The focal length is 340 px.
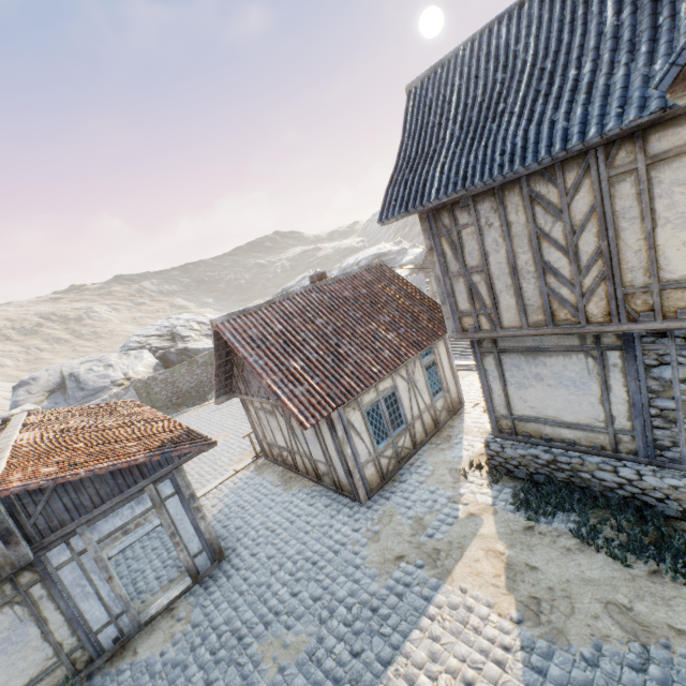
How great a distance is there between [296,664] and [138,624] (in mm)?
4252

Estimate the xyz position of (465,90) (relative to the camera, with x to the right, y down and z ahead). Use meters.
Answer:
(2.51, -5.17, 7.02)

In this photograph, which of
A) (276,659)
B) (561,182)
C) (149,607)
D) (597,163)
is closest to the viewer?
(597,163)

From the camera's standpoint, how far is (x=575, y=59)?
5.40 meters

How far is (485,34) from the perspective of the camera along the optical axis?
279 inches

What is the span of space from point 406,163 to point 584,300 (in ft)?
15.2

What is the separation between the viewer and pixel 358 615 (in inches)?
262

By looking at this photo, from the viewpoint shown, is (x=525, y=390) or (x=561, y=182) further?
(x=525, y=390)

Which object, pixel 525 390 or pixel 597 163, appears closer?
pixel 597 163

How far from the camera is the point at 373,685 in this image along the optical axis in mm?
5512

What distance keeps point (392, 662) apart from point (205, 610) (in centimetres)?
462

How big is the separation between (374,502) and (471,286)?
6344mm

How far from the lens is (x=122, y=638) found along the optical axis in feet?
25.2

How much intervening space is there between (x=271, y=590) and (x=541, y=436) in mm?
7185

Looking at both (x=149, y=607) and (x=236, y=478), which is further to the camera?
(x=236, y=478)

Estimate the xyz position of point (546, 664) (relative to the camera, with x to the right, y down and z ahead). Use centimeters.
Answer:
(302, 477, 509)

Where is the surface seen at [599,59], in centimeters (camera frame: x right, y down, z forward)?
(386, -427, 516)

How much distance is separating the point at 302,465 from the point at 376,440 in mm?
3131

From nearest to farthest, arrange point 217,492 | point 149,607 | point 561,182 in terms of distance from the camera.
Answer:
point 561,182 < point 149,607 < point 217,492

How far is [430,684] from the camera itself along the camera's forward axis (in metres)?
5.30

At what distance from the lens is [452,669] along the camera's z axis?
5387mm

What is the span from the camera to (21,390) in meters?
24.8

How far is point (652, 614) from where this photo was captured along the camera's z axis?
5258 millimetres
